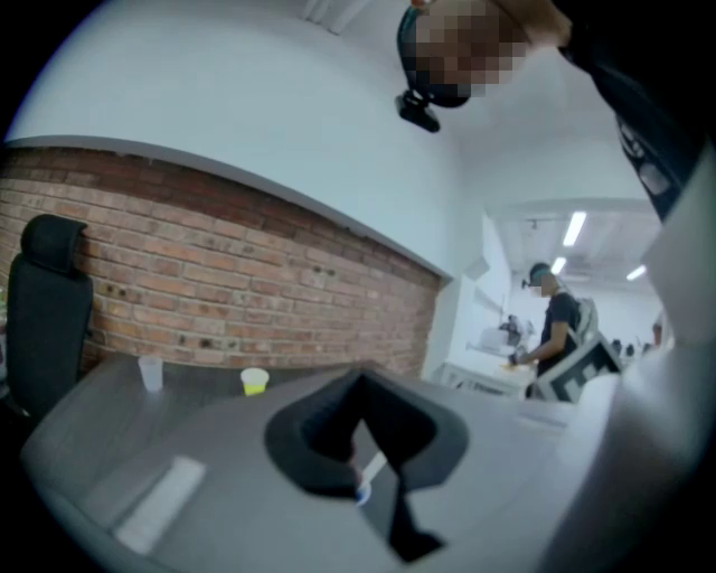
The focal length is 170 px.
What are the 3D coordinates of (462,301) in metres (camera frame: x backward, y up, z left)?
(-1.240, -0.113, -0.841)

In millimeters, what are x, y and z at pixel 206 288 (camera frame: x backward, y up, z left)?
(-444, -2, 501)

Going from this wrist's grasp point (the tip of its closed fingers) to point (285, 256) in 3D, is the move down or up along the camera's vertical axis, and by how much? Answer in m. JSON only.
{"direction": "up", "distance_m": 0.171}

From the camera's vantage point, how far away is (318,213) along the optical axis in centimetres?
62.4

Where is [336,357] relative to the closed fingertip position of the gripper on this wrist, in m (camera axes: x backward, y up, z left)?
(-0.659, -0.282, 0.116)

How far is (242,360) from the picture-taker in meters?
0.519

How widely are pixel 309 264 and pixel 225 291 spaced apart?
0.326 meters

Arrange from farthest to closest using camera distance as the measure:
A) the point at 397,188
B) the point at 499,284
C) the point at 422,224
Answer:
the point at 499,284 → the point at 422,224 → the point at 397,188

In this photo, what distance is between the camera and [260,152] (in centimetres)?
39.3

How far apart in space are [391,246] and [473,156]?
62.73 inches

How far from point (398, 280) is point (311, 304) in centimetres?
55.9

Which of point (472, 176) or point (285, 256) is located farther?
point (472, 176)

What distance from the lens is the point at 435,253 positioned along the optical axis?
1.020m

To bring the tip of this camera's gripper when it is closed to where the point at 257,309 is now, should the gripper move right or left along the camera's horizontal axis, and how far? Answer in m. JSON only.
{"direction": "left", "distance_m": 0.371}

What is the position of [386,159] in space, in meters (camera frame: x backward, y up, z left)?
(-0.711, 0.634, -0.137)

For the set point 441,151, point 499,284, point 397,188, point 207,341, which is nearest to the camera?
point 207,341

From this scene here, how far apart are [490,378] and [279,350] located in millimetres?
1181

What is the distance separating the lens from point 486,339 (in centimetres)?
183.2

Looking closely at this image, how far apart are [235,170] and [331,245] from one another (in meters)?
0.455

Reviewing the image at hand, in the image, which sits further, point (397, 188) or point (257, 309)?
point (397, 188)

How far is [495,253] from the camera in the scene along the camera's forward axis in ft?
7.525

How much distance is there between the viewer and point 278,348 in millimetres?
603

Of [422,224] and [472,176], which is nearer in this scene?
[422,224]

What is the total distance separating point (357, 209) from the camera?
63.1cm

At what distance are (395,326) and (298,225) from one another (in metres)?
0.782

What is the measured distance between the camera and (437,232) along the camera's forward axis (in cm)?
102.7

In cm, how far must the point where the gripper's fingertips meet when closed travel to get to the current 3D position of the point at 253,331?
59.6
